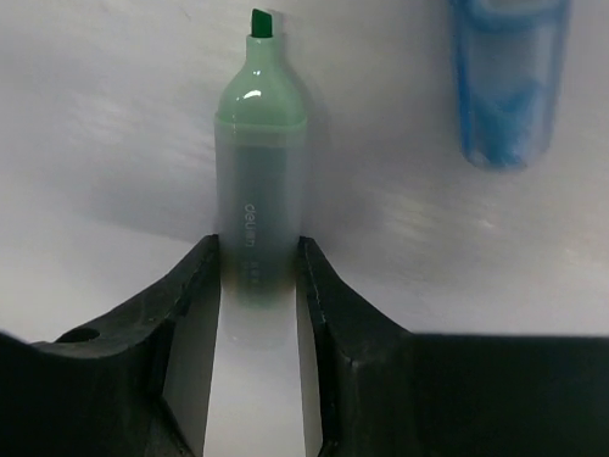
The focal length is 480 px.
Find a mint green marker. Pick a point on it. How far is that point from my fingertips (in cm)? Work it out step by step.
Where the fingertips would meet: pixel (258, 249), depth ≈ 14.9 cm
Mint green marker: pixel (260, 118), depth ≈ 11.6 cm
Forward = object depth - fingertip depth = 11.6 - 14.9 = -3.3 cm
Right of the fingertips ≈ 0.2 cm
Down from the fingertips ≈ -3.6 cm
Straight-line distance = √(forward² + right² + down²) = √((-3.3)² + 0.2² + (-3.6)²) = 4.9 cm
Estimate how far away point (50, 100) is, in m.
0.136
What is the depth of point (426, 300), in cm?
15.1
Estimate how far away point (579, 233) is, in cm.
13.5
